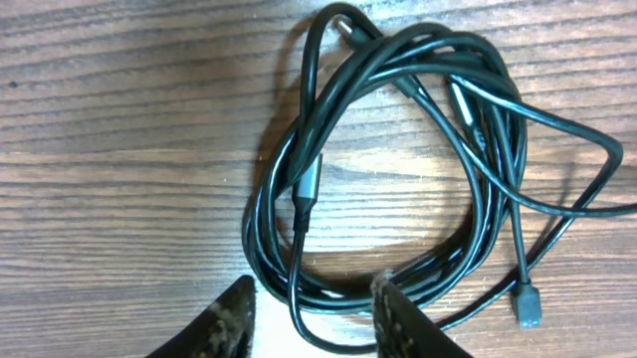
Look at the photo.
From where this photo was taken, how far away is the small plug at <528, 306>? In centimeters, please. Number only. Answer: 19.7
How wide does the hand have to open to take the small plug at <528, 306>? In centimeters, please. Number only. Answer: 1.5
